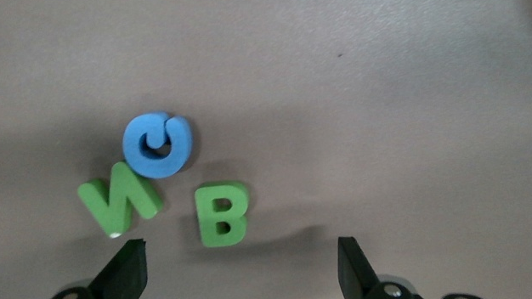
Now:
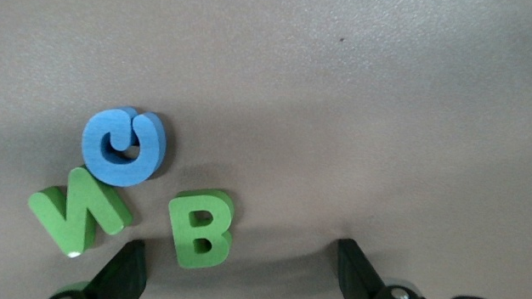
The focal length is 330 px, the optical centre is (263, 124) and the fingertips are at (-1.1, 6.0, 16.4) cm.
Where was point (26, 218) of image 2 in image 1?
[75, 205]
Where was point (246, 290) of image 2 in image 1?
[258, 265]
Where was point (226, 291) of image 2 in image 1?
[241, 266]
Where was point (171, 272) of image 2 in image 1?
[196, 250]
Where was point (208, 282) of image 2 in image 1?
[227, 258]
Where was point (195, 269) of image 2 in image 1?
[217, 248]
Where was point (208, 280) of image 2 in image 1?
[227, 256]
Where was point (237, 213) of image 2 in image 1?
[252, 200]
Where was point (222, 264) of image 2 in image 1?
[239, 243]
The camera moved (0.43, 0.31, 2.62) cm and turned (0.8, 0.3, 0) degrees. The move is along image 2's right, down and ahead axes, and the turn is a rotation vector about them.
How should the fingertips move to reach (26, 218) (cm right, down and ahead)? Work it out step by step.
Match in image 1: (75, 205)
Lens distortion: small
Corrected for the turn = (75, 205) rotated by (-0.8, -0.3, 0) degrees = (72, 210)
Disparity in x = 72 − 26 = 46 px
Pixels from centre = 72 − 263 = -191 px
Depth = (focal length × move right − pixels from centre × move ahead) / disparity = (330 × 0.43 − (-191) × 2.62) / 46 = (141.9 − (-500.42)) / 46 = 642.32 / 46 = 14.0 cm
Right of the camera ≈ -10.2 cm
Down from the camera ≈ 4.1 cm
Offset = (right, down, depth) − fingertips = (-10.2, 4.1, 14.0) − (-1.1, 6.0, 16.4) = (-9.1, -1.9, -2.4) cm
Between the fingers? no
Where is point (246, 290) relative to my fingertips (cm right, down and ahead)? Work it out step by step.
Match in image 1: (258, 265)
Lens distortion: small
Corrected for the turn = (258, 265) rotated by (-0.8, -0.3, 0) degrees = (256, 270)
Disparity in y = 270 − 290 = -20 px
Pixels from centre = 270 − 124 = 146 px
Depth = (focal length × move down − pixels from centre × move ahead) / disparity = (330 × 0.31 − 146 × 2.62) / (-20) = (102.3 − 382.52) / (-20) = -280.22 / (-20) = 14.0 cm
Right of the camera = (x − centre x) × depth / focal length = (246 − 263) × 14.0 / 330 = -0.7 cm
Down from the camera = (y − centre y) × depth / focal length = (290 − 124) × 14.0 / 330 = 7.0 cm
Offset = (right, down, depth) − fingertips = (-0.7, 7.0, 14.0) − (-1.1, 6.0, 16.4) = (0.4, 1.0, -2.4) cm
Between the fingers? yes
